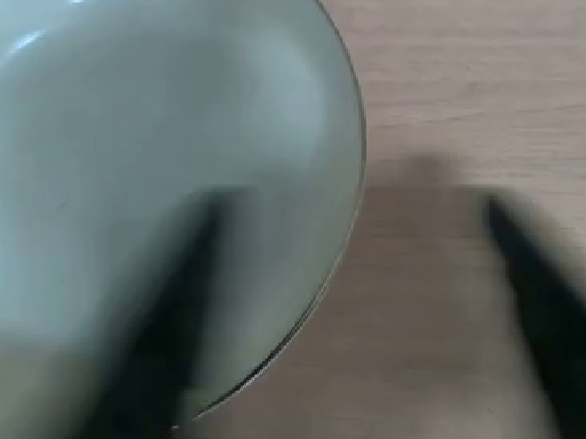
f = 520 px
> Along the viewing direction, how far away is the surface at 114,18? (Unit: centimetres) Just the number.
15.8
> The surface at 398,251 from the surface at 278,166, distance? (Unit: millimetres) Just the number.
39
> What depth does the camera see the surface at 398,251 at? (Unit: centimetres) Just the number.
13.3
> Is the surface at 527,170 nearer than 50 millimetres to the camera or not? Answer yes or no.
No.
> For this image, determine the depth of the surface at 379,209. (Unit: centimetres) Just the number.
13.6
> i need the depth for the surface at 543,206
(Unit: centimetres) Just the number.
13.2
